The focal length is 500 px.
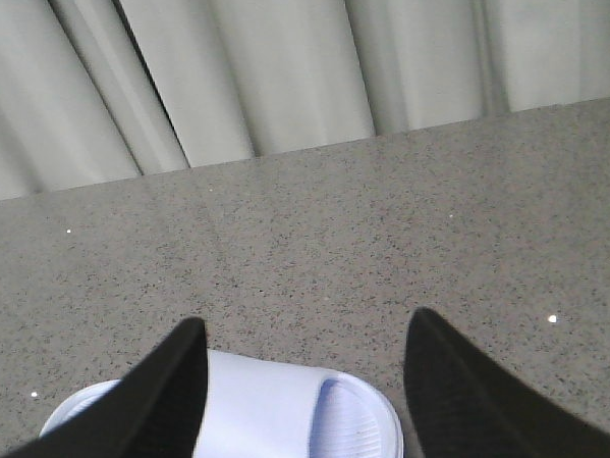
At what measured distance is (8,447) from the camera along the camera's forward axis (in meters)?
0.373

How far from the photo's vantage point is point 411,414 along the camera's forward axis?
0.370 ft

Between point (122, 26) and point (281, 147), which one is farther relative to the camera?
point (281, 147)

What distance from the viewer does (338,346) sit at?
0.379 meters

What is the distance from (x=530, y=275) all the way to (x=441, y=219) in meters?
0.105

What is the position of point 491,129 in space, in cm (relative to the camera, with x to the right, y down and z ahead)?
(22.5, -12.0, 59.9)

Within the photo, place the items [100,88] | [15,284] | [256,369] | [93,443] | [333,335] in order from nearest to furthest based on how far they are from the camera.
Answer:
1. [93,443]
2. [256,369]
3. [333,335]
4. [15,284]
5. [100,88]

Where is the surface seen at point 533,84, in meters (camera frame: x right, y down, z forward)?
(0.279, -0.177, 0.607)

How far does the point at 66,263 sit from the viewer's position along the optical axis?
22.39 inches

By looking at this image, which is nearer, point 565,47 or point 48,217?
point 565,47

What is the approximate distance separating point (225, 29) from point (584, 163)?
0.440m

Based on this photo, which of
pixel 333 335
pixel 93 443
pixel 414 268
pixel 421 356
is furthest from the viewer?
pixel 414 268

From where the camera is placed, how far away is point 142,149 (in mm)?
704

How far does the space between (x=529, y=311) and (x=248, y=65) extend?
45.8cm

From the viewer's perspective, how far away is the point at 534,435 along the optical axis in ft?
0.221

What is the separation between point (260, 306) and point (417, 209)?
0.185 m

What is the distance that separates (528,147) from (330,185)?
0.220 metres

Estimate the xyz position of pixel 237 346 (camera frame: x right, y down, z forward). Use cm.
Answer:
(-5.4, 9.4, 40.4)

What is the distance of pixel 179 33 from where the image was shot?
59.8 centimetres

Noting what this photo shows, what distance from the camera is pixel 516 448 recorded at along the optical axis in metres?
0.064

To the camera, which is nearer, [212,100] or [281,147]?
[212,100]

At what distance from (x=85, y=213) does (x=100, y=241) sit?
3.65 inches

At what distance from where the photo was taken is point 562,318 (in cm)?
35.2
